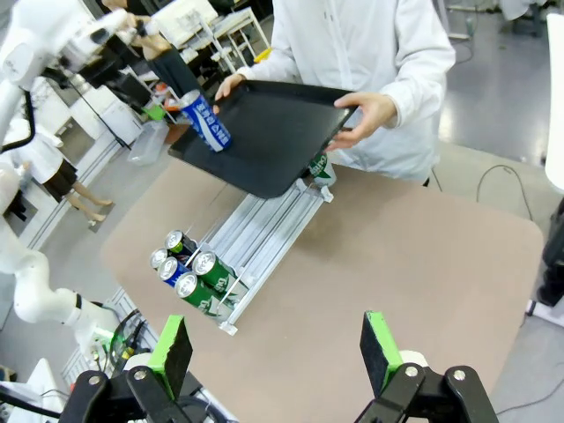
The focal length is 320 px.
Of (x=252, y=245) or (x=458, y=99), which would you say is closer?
(x=252, y=245)

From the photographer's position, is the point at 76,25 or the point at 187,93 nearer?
the point at 76,25

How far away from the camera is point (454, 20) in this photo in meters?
2.697

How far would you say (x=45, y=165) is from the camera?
7.393 feet

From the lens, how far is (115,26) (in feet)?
1.194

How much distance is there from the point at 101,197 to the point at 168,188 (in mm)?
2974

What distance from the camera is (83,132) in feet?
11.839

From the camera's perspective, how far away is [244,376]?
1.837ft

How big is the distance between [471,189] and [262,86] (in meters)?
1.392

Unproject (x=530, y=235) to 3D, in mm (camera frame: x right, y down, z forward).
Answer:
(467, 30, 474)

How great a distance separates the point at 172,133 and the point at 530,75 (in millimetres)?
3639

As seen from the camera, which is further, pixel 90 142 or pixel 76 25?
pixel 90 142

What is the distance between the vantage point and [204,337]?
2.130ft

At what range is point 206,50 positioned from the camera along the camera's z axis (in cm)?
306.6

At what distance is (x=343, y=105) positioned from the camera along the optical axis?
1.767 feet

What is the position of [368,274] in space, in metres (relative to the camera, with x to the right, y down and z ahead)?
(0.162, 0.103, 0.584)

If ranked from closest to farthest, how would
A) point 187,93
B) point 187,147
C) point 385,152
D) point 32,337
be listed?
point 187,93 < point 187,147 < point 385,152 < point 32,337

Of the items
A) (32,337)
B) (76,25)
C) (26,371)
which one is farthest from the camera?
(32,337)

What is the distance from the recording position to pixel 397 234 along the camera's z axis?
60.7 cm

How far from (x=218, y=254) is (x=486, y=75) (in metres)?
2.517

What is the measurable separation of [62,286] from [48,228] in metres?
1.330

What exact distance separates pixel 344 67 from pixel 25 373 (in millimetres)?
3710

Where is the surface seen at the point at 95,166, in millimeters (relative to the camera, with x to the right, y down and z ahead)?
(-2595, -745, 3896)
